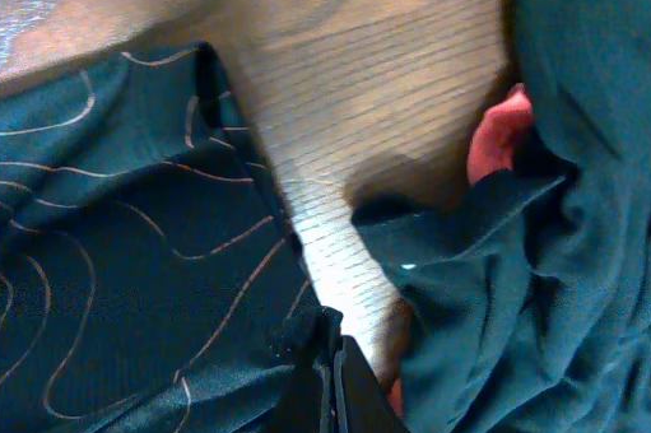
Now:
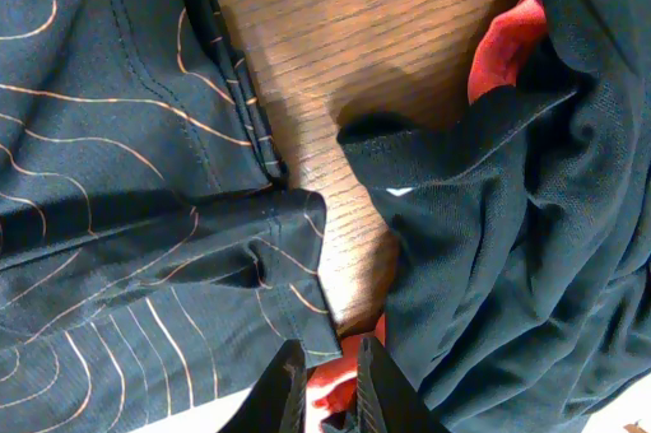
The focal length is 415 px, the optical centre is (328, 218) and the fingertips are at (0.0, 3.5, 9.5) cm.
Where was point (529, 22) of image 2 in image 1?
[519, 112]
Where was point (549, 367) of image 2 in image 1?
[568, 427]
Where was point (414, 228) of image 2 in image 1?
[425, 297]
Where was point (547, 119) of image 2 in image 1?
[540, 201]
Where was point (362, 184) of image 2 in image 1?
[375, 259]
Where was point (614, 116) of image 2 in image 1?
[601, 199]
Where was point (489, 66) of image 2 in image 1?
[487, 151]
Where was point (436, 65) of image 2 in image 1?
[438, 151]
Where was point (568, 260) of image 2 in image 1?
[574, 325]
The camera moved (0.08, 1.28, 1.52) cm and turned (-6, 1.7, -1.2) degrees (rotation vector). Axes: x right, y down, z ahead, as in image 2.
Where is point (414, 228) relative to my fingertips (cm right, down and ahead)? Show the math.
Match in image 1: (425, 297)
Lens distortion: small
Corrected for the turn = (425, 297) rotated by (6, -1.7, 1.2) degrees = (410, 254)
Disparity in y = 254 - 228 = 26 px
Pixels from centre = 254 - 218 = 36 px
Depth = (focal length · move down - pixels from centre · move ahead) / disparity = (415 · 1.28 - 36 · 1.52) / 26 = (531.2 - 54.72) / 26 = 476.48 / 26 = 18.3 cm
Right of the camera = (x - centre x) · depth / focal length = (414 - 328) · 18.3 / 415 = 3.8 cm
Down from the camera = (y - centre y) · depth / focal length = (228 - 218) · 18.3 / 415 = 0.4 cm
From the fingertips = (right, down, depth) - fingertips = (3.8, 0.4, 18.3) - (0.0, 3.5, 9.5) = (3.8, -3.1, 8.8) cm
Between the fingers? no
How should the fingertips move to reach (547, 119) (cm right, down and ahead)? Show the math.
Match in image 1: (540, 201)
Lens distortion: small
Corrected for the turn = (540, 201) rotated by (6, -1.7, 1.2) degrees = (527, 162)
Disparity in y = 162 - 119 = 43 px
Pixels from centre = 162 - 218 = -56 px
Depth = (focal length · move down - pixels from centre · move ahead) / disparity = (415 · 1.28 - (-56) · 1.52) / 43 = (531.2 - (-85.12)) / 43 = 616.32 / 43 = 14.3 cm
Right of the camera = (x - centre x) · depth / focal length = (547 - 328) · 14.3 / 415 = 7.5 cm
Down from the camera = (y - centre y) · depth / focal length = (119 - 218) · 14.3 / 415 = -3.4 cm
From the fingertips = (right, down, depth) - fingertips = (7.5, -3.4, 14.3) - (0.0, 3.5, 9.5) = (7.5, -6.9, 4.8) cm
Between the fingers? no
